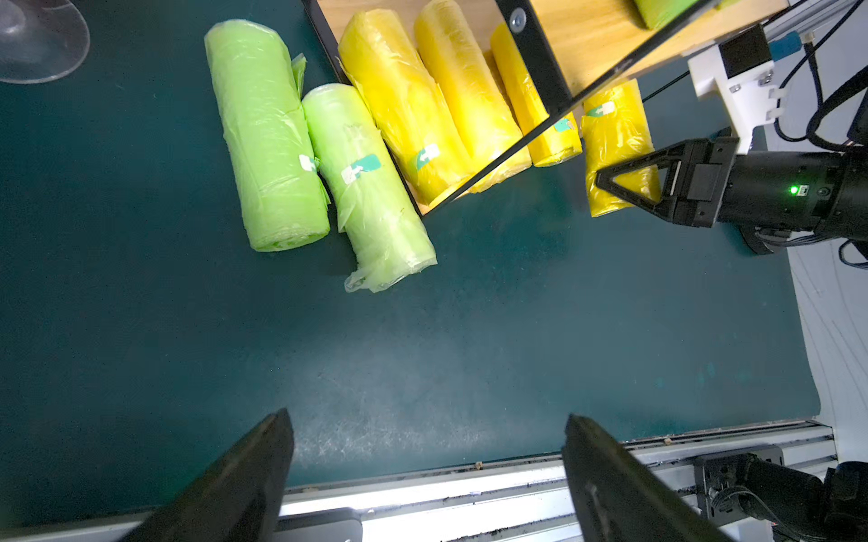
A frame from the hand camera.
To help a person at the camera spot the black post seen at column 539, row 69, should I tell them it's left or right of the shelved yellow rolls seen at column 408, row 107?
right
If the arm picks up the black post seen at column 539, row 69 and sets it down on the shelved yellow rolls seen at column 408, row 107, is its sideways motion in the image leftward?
yes
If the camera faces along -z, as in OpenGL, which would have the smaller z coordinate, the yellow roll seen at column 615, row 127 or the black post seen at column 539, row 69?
the yellow roll
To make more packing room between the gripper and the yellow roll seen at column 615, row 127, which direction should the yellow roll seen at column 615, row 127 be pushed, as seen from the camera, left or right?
right
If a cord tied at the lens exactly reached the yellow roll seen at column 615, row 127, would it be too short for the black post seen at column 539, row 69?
no
